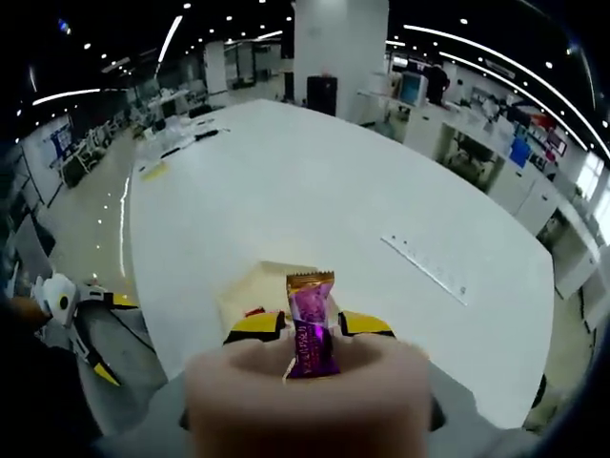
Tell me the distance between the camera and the tray @ <250, 286>. Answer in a sentence.
=> The scene depth at the tray @ <250, 286> is 14.6 in.
am i right that the thin strip @ <424, 265> is further from camera than pixel <212, 103>
=> no
what is distance of pixel <324, 55> to the camera
Answer in a sentence.
=> In this image, the depth of pixel <324, 55> is roughly 82.1 in.
